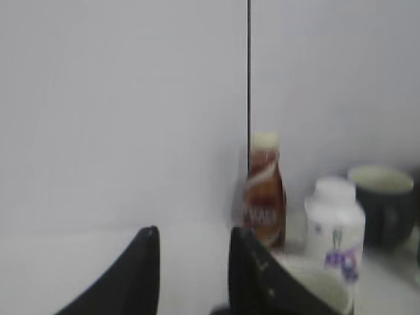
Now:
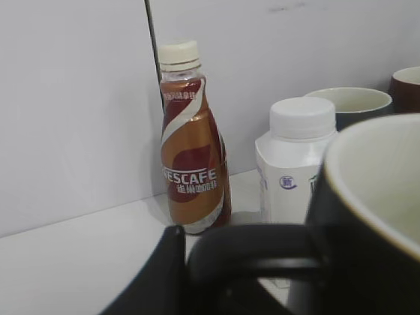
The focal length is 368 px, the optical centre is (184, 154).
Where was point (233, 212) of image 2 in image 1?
[286, 239]
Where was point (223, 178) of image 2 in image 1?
[282, 217]
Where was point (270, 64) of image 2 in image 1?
[329, 141]
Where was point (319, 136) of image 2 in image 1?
[341, 206]
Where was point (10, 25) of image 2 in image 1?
[166, 103]
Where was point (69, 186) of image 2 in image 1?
[178, 202]
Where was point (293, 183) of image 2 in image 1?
[321, 232]
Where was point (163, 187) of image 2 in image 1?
[240, 213]
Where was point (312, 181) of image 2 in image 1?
[333, 232]
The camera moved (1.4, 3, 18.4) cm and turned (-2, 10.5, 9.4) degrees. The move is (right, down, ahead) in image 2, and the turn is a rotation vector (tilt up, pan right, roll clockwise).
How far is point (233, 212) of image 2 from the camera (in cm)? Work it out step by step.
In image 1: (286, 239)
Lens distortion: small
Without the rotation = (286, 239) rotated by (2, -10.5, -9.4) degrees = (227, 211)
Shift in x = 227 - 233 = -6 px, too small to triangulate
Depth by eye: about 34.7 cm
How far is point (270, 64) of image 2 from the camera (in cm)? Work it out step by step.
In image 1: (329, 141)
Lens distortion: small
Without the rotation = (329, 141) rotated by (2, -10.5, -9.4) degrees = (251, 112)
Shift in y = 112 - 64 = 48 px
Pixels from centre = 112 - 154 = -42 px
Depth = (focal length * move down - pixels from centre * move ahead) / shift = (368 * 3 - (-42) * 18.4) / 48 = (1104 - (-772.8)) / 48 = 1876.8 / 48 = 39.1 cm
